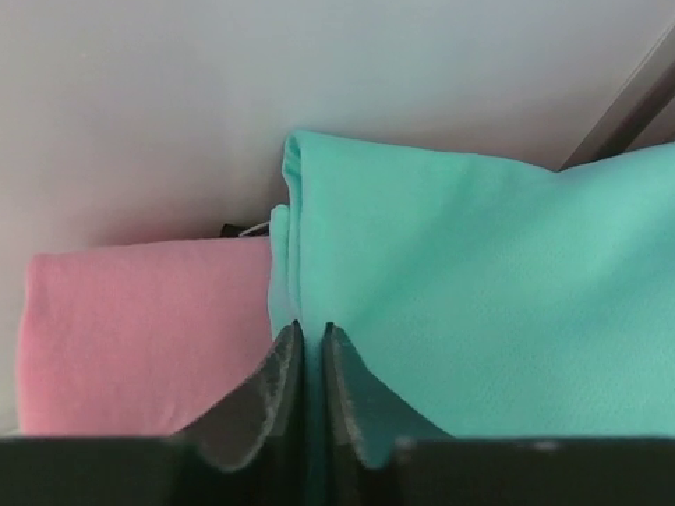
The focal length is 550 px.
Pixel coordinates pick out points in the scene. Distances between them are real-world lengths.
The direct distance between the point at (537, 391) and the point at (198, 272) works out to 9 cm.
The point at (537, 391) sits 14 cm from the camera.
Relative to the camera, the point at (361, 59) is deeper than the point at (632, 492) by 12 cm.
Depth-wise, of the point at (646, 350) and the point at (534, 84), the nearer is the point at (646, 350).
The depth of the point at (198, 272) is 14 cm.
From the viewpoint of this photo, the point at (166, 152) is 15 cm away.
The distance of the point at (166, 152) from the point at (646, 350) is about 14 cm.
